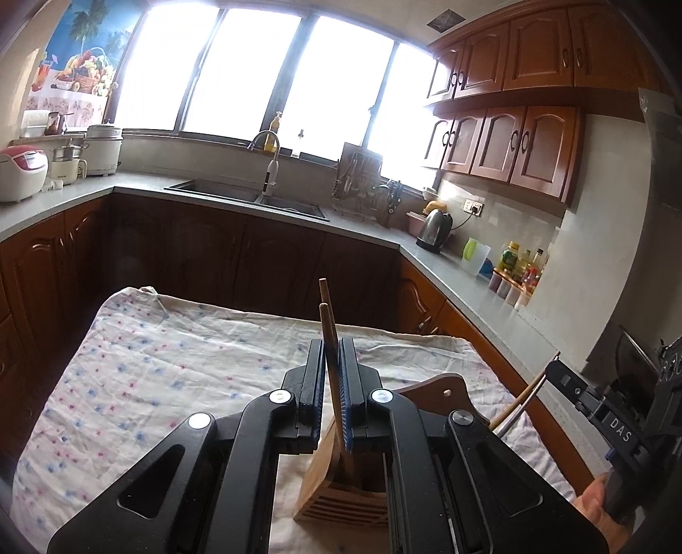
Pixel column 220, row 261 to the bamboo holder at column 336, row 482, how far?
1.123 m.
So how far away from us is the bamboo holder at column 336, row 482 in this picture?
0.135 m.
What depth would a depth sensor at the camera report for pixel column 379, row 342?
0.491 m.
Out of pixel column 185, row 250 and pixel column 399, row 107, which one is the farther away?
Pixel column 399, row 107.
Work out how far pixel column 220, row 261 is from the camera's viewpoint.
1.122 m.
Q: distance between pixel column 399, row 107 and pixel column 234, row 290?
1.694 m.
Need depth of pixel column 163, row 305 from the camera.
0.393 m.
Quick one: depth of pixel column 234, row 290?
1.194 m.
